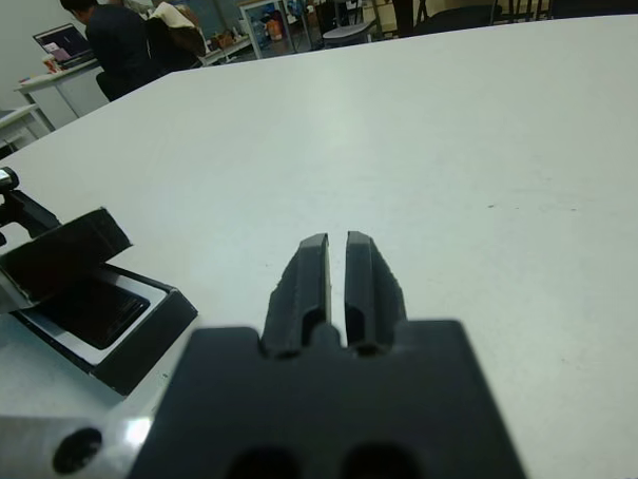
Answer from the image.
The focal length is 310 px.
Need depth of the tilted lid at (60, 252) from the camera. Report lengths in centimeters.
16.7 cm
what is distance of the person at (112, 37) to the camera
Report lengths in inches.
81.2 in
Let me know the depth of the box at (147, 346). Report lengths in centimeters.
15.5 cm
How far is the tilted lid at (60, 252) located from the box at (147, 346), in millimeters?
68 mm
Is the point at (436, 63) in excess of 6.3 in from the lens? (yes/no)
yes
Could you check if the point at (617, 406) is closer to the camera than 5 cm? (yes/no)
no
